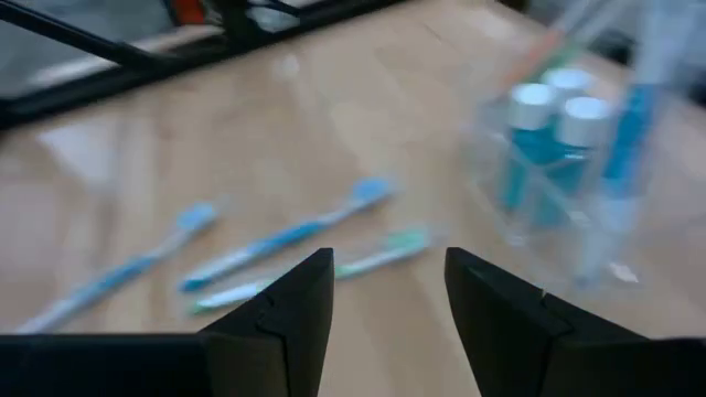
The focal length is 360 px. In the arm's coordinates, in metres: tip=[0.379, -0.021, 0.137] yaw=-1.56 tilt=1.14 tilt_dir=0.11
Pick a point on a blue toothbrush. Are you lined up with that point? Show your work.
Blue toothbrush: pixel (373, 189)
Spot straight below the gripper: (420, 393)
Error right in the picture ≈ -0.019 m
Error up in the picture ≈ 0.153 m
Picture right, in the arm's axes = (cos(yaw), sin(yaw)) = (cos(-1.56), sin(-1.56)) = (0.011, -1.000)
Picture up, in the arm's axes = (-sin(yaw), cos(yaw)) = (1.000, 0.011)
Move = error right * picture right + error up * picture up = -0.019 * (0.011, -1.000) + 0.153 * (1.000, 0.011) = (0.153, 0.021) m
Target = tip + move = (0.379, -0.021) + (0.153, 0.021) = (0.532, 0.000) m
Distance to move = sqrt(0.153^2 + 0.021^2) = 0.154 m
Lined up (within 0.02 m)? 0.154 >= 0.02, so no
